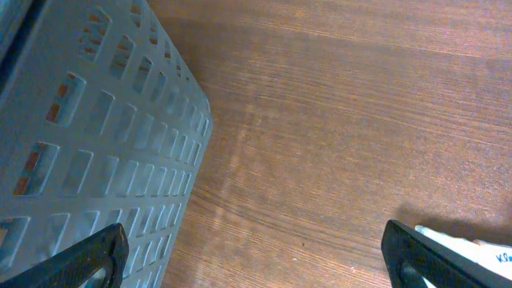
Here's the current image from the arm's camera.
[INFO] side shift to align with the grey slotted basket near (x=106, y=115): Left 9.1 cm
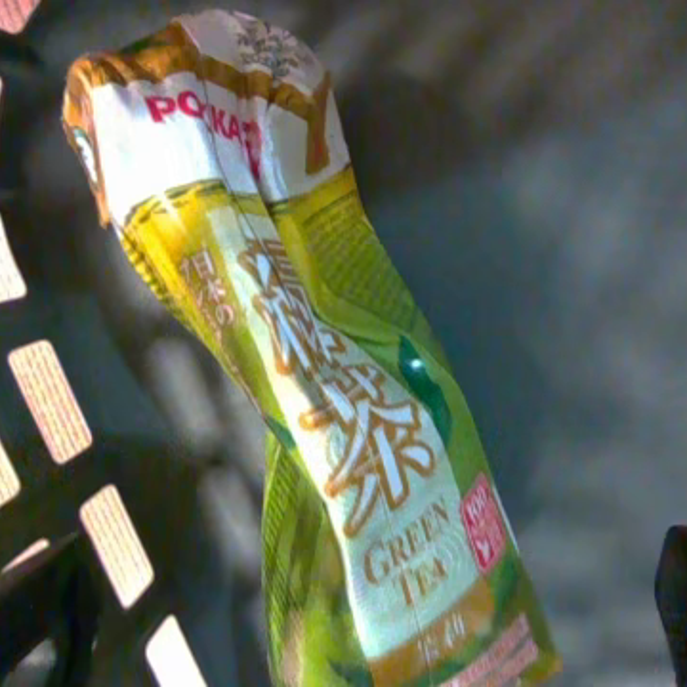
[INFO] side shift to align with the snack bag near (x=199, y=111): Left 2.5 cm
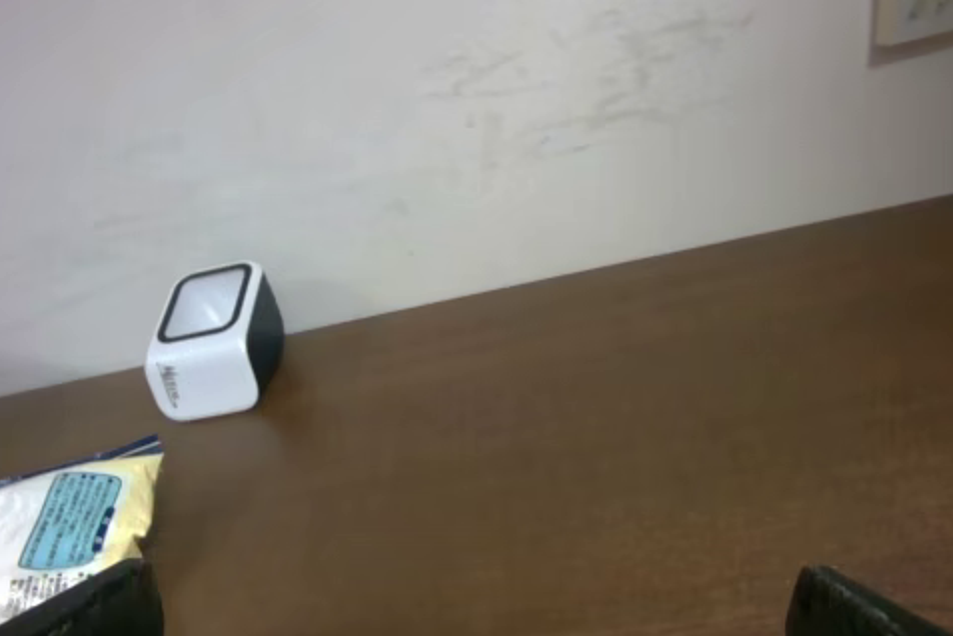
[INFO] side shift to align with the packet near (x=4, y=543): Left 24.5 cm
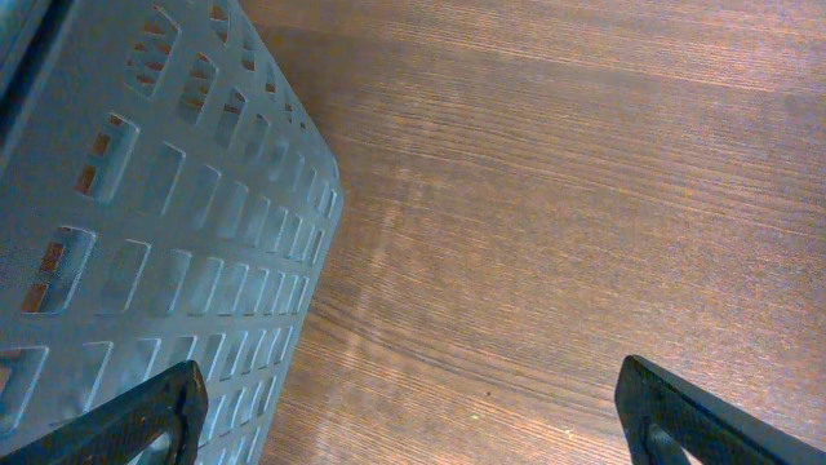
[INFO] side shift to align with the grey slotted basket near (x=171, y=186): Left 9.1 cm
